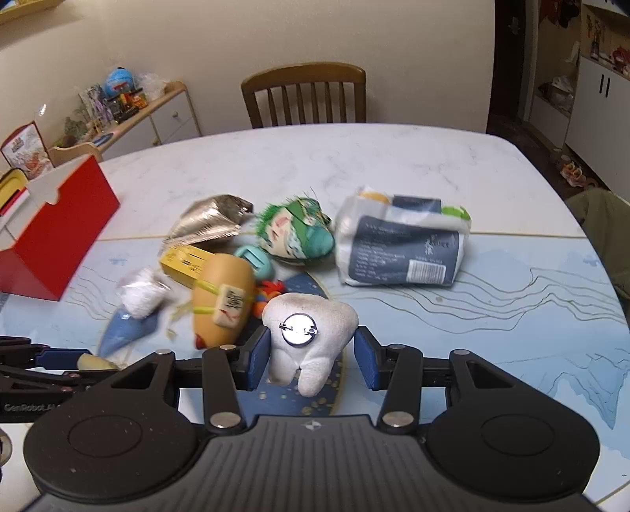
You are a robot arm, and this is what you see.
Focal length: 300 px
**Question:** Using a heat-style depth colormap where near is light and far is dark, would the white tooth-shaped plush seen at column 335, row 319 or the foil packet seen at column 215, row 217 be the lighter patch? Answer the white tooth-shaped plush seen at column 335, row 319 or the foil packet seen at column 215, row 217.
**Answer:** The white tooth-shaped plush

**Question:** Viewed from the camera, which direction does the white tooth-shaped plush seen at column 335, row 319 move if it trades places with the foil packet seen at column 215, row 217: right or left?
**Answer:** Left

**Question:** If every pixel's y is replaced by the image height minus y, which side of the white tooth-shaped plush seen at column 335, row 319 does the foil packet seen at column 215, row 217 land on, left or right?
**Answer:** Left

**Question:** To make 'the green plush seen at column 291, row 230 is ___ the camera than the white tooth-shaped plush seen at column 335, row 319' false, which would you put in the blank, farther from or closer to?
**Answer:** Closer to

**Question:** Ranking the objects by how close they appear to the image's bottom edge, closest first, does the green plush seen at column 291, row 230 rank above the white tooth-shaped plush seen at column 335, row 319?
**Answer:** No

